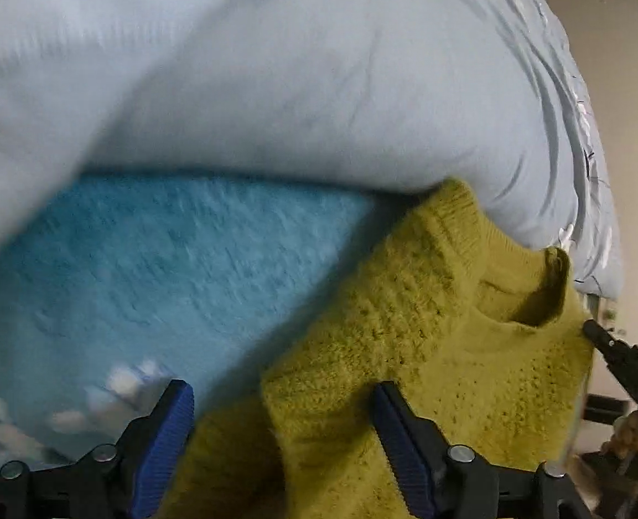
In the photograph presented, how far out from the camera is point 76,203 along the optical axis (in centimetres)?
8.6

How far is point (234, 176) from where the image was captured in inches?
4.71

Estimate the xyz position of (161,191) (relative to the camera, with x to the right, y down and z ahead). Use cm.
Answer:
(-5.1, -2.4, 10.4)

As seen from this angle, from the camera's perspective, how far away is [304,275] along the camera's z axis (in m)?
0.139

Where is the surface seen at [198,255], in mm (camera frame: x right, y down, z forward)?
(-41, -2, 112)

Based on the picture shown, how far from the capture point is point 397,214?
172mm

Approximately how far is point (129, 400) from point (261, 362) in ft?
0.172

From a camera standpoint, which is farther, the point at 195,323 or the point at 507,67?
the point at 507,67

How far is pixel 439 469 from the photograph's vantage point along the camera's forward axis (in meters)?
0.068

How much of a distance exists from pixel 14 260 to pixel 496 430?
254mm

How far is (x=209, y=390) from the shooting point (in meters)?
0.113

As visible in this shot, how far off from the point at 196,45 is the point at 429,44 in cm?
11.3

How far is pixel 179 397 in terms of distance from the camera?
0.305 ft

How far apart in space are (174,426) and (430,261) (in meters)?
0.110

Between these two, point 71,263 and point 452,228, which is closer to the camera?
point 71,263

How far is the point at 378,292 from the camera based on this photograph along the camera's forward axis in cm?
12.7

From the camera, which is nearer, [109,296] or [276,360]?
[109,296]

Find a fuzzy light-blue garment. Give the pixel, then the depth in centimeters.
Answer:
(136, 282), 9.8 centimeters

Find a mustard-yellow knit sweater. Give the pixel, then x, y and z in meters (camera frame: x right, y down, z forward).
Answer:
[418,349], at (0.038, 0.033, 0.122)
